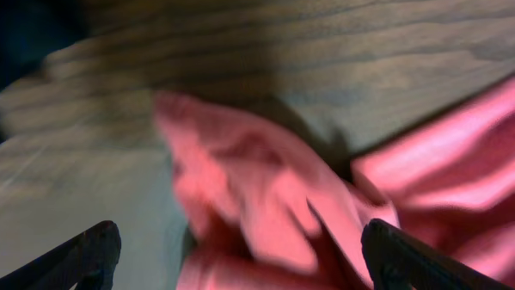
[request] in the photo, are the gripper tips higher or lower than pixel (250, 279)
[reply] higher
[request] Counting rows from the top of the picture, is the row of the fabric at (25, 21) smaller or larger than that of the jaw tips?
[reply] smaller
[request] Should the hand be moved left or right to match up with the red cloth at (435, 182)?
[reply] right
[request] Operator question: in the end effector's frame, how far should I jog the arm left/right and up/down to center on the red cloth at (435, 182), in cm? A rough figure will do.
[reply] right: 11 cm, then down: 2 cm
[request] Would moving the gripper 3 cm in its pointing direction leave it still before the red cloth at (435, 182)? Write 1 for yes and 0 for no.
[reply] 1
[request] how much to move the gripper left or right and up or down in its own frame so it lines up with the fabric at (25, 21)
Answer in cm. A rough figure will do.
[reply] left: 9 cm, then up: 6 cm
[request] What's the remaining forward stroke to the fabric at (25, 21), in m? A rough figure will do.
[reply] approx. 0.05 m
